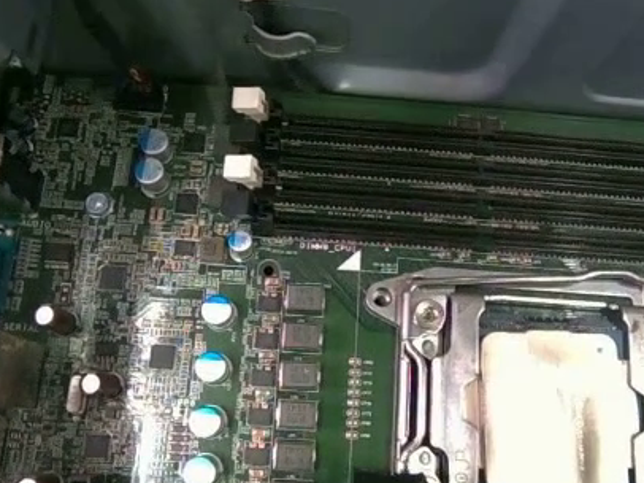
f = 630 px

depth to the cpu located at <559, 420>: 164 millimeters
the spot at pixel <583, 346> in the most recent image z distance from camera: 170 millimeters
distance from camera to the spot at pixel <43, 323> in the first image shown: 164 millimeters
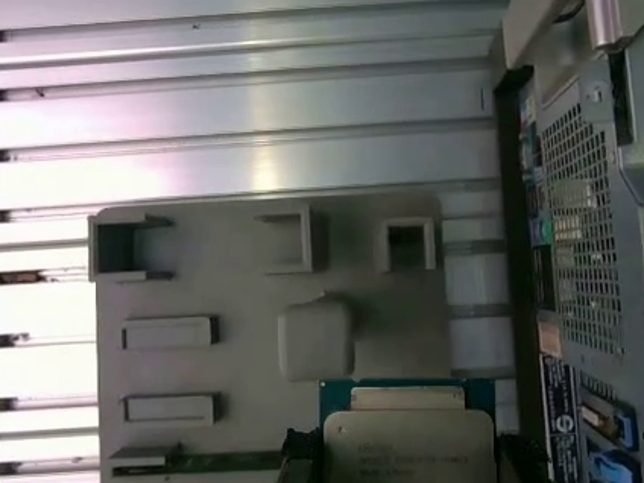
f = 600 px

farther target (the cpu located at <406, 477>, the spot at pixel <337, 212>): the spot at pixel <337, 212>
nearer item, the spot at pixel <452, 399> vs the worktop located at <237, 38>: the spot at pixel <452, 399>
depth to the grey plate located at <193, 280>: 382 millimeters
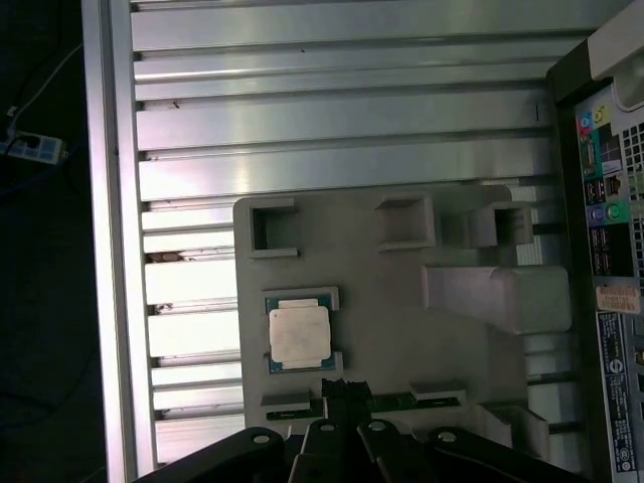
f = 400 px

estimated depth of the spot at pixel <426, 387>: 291 millimeters
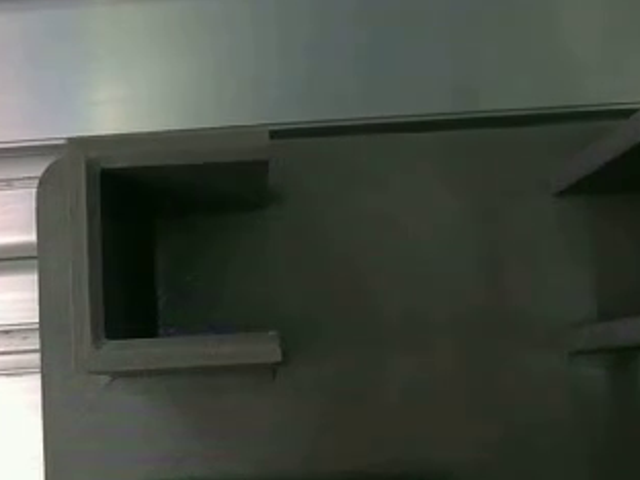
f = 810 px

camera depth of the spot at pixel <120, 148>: 133 millimeters
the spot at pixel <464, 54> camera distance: 186 millimeters
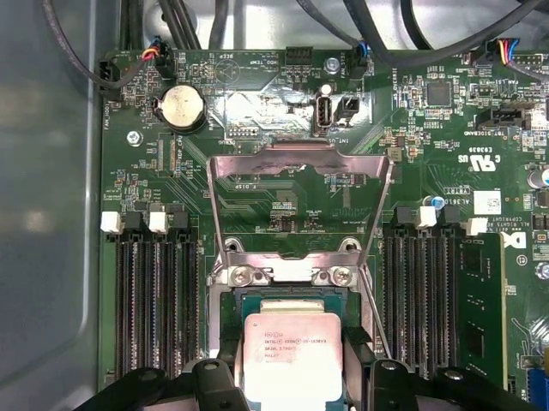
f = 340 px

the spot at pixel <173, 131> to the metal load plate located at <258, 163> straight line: 44 millimeters
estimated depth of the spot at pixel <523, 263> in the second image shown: 353 millimeters
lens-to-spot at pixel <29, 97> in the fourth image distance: 176 millimeters
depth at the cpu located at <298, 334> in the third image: 285 millimeters
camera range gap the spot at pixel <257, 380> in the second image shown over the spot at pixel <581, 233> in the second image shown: 108 millimeters
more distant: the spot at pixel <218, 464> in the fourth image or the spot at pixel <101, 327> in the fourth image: the spot at pixel <218, 464> in the fourth image
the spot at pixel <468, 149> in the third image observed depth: 318 millimeters
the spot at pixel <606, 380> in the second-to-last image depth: 171 millimeters
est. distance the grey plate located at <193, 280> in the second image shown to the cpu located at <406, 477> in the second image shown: 261 millimeters
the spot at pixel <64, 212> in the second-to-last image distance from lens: 164 millimeters
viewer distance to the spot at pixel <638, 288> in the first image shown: 179 millimeters
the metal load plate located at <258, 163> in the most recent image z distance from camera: 162 millimeters
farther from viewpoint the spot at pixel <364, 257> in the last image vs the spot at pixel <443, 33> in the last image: the spot at pixel <443, 33> in the last image
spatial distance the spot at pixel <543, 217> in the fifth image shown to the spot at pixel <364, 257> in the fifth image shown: 94 millimeters
